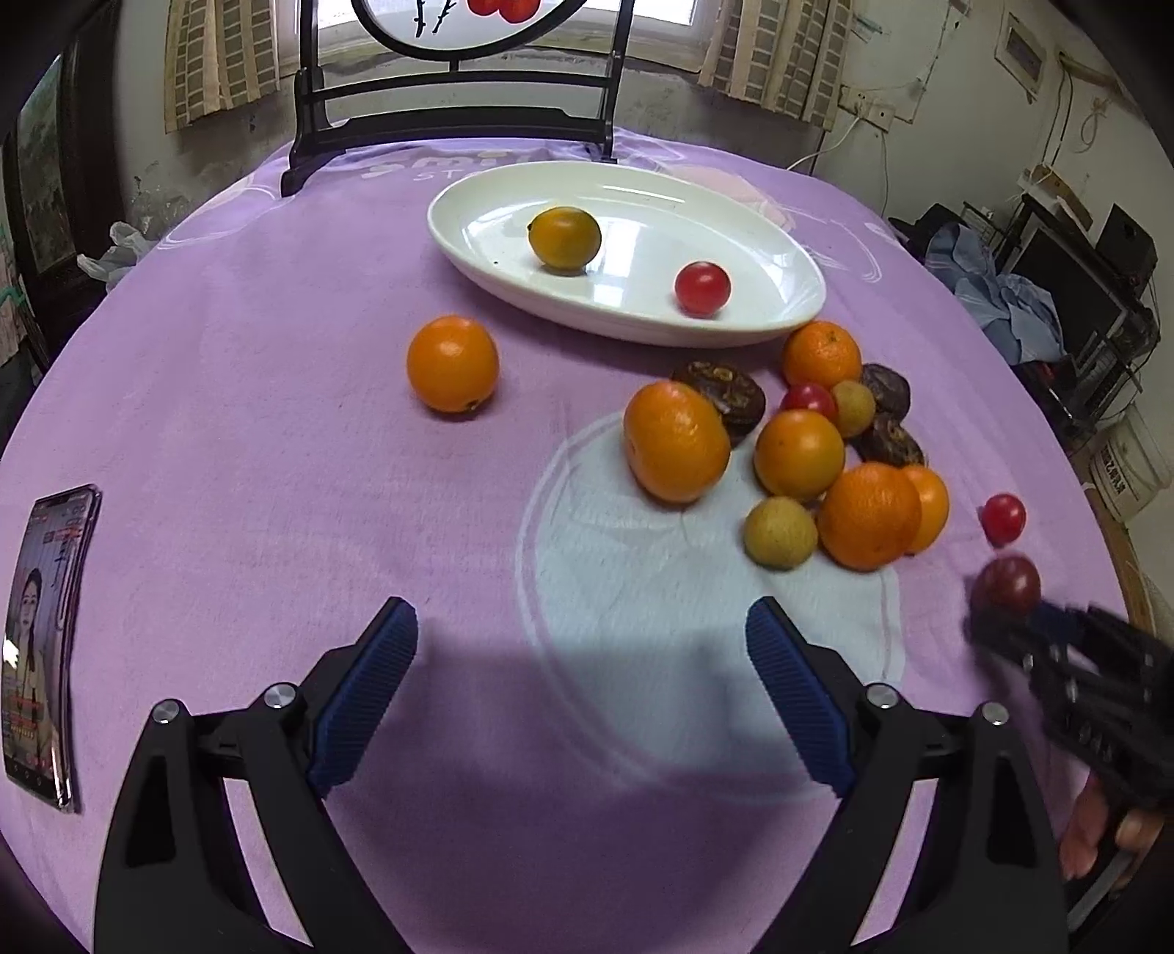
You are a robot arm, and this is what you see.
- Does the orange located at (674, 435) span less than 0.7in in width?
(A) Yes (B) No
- B
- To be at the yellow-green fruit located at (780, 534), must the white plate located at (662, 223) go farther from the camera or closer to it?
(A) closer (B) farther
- A
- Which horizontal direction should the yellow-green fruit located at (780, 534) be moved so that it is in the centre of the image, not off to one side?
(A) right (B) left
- B
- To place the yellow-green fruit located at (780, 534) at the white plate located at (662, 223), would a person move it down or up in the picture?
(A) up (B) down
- A
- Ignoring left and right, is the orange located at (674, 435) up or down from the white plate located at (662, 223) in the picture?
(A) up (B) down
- B
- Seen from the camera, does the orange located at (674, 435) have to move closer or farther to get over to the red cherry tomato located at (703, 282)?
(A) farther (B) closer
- A
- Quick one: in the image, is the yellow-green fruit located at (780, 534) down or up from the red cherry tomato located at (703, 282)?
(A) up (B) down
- B
